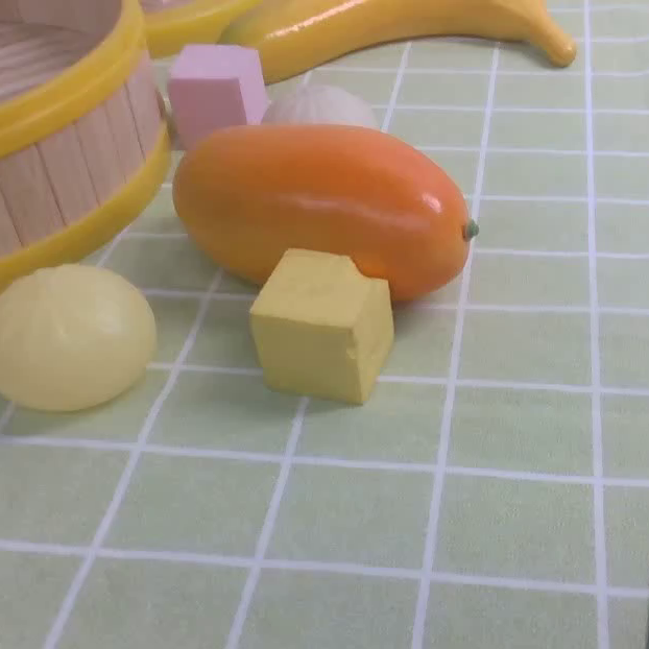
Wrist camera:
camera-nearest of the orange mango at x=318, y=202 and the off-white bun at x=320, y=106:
The orange mango.
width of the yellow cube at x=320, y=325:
51 mm.
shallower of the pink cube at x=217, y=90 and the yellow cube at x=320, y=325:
The yellow cube.
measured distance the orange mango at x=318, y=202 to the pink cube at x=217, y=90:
133 mm.
